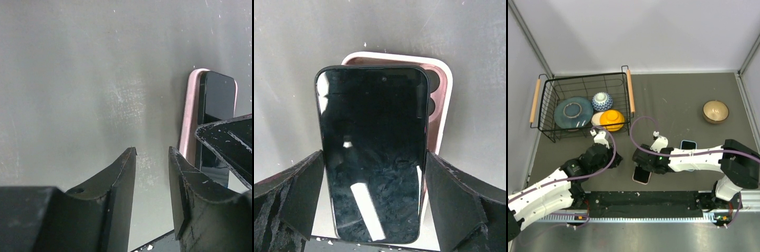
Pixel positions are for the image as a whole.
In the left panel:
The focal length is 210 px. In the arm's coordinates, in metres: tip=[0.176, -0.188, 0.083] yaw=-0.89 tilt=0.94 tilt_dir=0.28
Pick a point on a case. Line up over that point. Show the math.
Case: at (189, 120)
Spot straight below the gripper: (119, 143)
Offset right in the picture ≈ 0.082 m
Offset up in the picture ≈ 0.022 m
Picture right, in the arm's axes = (cos(yaw), sin(yaw)) = (cos(-0.89), sin(-0.89)) = (0.629, -0.777)
Picture up, in the arm's axes = (-sin(yaw), cos(yaw)) = (0.777, 0.629)
Move = offset right × picture right + offset up × picture up = 0.082 × (0.629, -0.777) + 0.022 × (0.777, 0.629) = (0.069, -0.050) m
Target = tip + move = (0.176, -0.188) + (0.069, -0.050) = (0.245, -0.238) m
Distance to move = √(0.069² + (-0.050)²) = 0.085 m
Lined up before the move (within 0.02 m)? 0.085 ≥ 0.02, so no
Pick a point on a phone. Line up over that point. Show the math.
Phone: at (217, 102)
Spot straight below the gripper: (119, 143)
Offset right in the picture ≈ 0.116 m
Offset up in the picture ≈ 0.045 m
Picture right, in the arm's axes = (cos(yaw), sin(yaw)) = (cos(-0.89), sin(-0.89)) = (0.629, -0.777)
Picture up, in the arm's axes = (-sin(yaw), cos(yaw)) = (0.777, 0.629)
Move = offset right × picture right + offset up × picture up = 0.116 × (0.629, -0.777) + 0.045 × (0.777, 0.629) = (0.108, -0.062) m
Target = tip + move = (0.176, -0.188) + (0.108, -0.062) = (0.284, -0.250) m
Distance to move = √(0.108² + (-0.062)²) = 0.125 m
Lined up before the move (within 0.02 m)? 0.125 ≥ 0.02, so no
